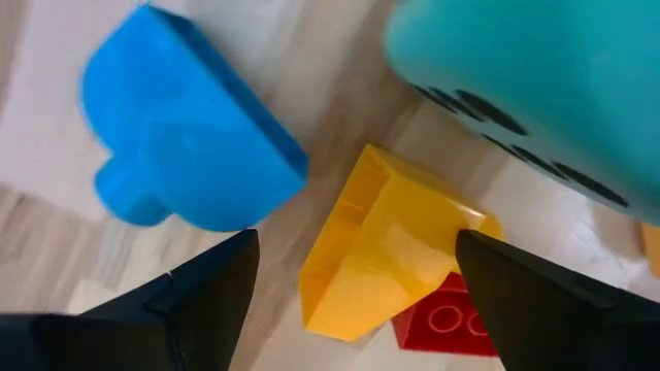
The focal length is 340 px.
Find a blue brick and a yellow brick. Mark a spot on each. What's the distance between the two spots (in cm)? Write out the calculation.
Blue brick: pixel (186, 139), depth: about 9.5 cm
Yellow brick: pixel (387, 242), depth: about 10.2 cm
Difference in the image plane: about 6.6 cm
Depth difference = 10.2 - 9.5 = 0.7 cm
Total distance = sqrt(difference in the image plane^2 + depth difference^2) = sqrt(6.6^2 + 0.7^2) = 6.6 cm
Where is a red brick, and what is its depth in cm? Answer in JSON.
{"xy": [448, 322], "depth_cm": 13.1}
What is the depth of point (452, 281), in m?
0.13
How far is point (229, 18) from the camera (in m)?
0.11
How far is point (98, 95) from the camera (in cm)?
8.8
